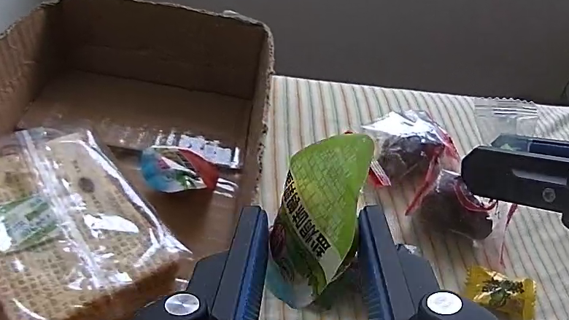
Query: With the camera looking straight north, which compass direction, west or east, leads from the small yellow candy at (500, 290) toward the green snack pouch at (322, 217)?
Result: west
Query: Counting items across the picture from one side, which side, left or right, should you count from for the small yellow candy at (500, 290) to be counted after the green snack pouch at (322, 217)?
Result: left
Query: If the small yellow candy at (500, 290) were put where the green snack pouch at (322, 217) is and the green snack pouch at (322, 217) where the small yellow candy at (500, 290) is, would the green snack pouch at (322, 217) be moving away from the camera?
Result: yes
